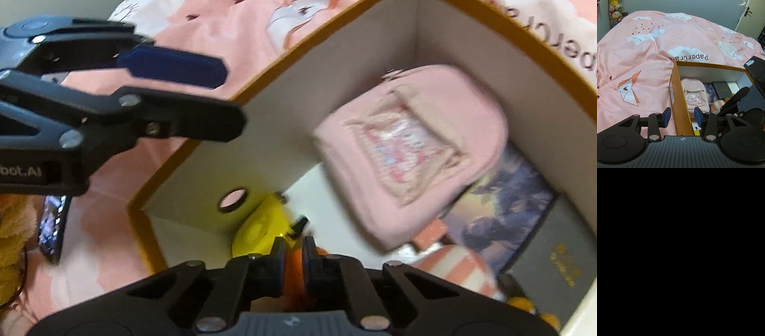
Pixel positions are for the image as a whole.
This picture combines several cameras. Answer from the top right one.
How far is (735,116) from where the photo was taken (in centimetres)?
8.4

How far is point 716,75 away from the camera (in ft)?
1.073

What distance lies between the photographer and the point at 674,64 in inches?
9.67

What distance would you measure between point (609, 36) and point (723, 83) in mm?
689

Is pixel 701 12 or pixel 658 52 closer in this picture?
pixel 658 52

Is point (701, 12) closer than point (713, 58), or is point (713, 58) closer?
point (713, 58)

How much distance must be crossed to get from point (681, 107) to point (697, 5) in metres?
1.876

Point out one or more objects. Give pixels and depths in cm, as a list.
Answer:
- pink cloud-print bedspread (641, 54): 34.8 cm

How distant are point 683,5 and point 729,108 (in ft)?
6.069

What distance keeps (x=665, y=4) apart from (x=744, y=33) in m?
1.768

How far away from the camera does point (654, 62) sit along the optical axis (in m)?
0.357

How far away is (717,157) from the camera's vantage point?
40 mm

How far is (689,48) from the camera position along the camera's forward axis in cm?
38.2

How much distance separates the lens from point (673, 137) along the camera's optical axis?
61 mm

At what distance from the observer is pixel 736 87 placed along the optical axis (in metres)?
0.366

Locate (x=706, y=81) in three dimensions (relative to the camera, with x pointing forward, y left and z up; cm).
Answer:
(33.9, -9.2, 1.0)

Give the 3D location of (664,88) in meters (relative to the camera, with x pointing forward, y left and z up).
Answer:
(0.304, 0.053, -0.014)

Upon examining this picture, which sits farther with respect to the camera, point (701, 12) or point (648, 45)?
point (701, 12)
